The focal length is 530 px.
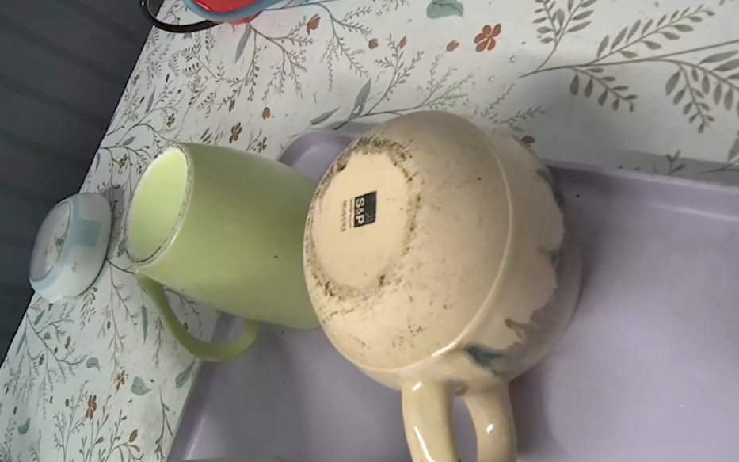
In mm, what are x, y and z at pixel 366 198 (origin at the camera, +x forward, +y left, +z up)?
(183, 1, 11)

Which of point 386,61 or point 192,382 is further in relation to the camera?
point 192,382

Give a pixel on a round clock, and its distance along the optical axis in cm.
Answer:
(67, 249), 52.3 cm

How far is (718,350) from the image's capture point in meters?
0.18

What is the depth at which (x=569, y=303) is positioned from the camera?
0.639 ft

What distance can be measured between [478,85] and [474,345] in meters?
0.16

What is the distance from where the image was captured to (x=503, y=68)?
0.27m

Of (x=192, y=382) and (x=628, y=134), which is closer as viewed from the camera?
(x=628, y=134)

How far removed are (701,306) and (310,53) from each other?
31.0 cm

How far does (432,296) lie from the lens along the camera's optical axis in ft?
0.53

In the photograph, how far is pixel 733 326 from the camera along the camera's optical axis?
175mm

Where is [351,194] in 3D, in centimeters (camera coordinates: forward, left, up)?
(18.8, 0.6, 1.2)

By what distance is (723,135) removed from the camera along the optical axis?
0.636ft

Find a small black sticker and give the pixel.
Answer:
[364, 209]

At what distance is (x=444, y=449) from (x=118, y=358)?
379mm

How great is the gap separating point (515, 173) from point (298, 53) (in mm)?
284

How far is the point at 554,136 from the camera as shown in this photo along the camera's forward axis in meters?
0.24

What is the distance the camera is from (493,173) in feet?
0.56

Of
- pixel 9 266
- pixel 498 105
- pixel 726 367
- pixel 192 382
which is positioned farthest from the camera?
pixel 9 266

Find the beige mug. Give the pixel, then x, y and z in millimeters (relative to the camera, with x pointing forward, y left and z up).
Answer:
(430, 257), at (162, -19, -7)
